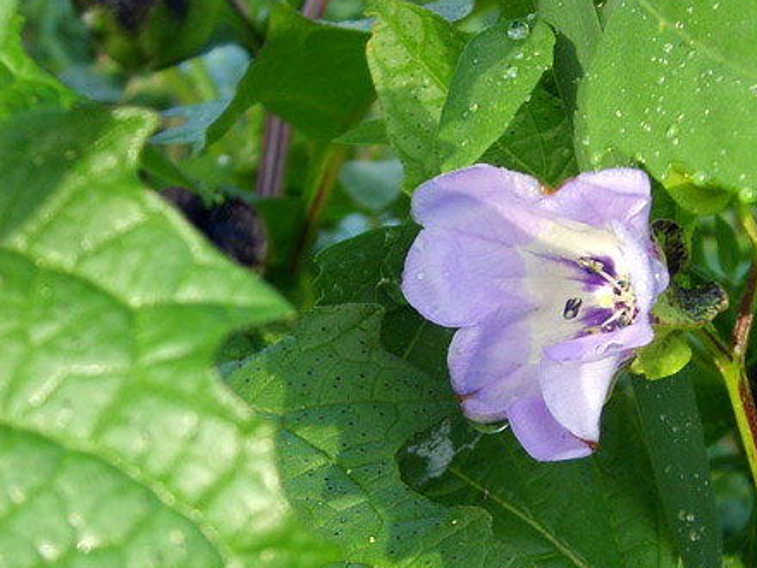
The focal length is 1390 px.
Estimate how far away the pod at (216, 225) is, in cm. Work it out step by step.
Endpoints: (173, 187), (260, 271)
True size: about 3.8 cm
Apparent size = sqrt((260 - 173)^2 + (271 - 187)^2) = 121 px
Distance from the camera = focal length * true size / apparent size = 1390 * 3.8 / 121 = 43.7 cm
